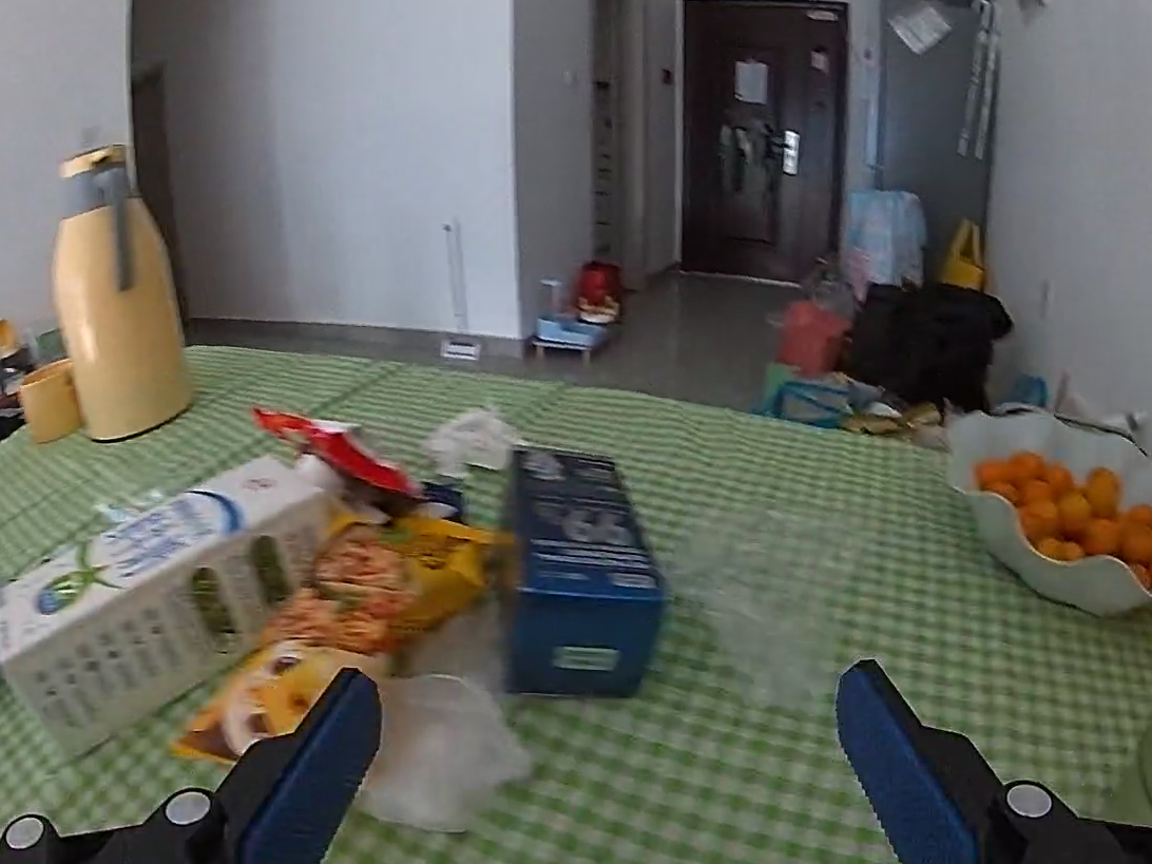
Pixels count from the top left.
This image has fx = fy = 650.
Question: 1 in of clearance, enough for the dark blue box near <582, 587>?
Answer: No

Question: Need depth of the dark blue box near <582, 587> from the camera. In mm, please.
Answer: Estimated at 264 mm.

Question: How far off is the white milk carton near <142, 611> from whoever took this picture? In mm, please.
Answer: It's about 245 mm away.

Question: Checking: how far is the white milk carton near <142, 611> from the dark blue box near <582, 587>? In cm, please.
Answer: Best guess: 21.1 cm.

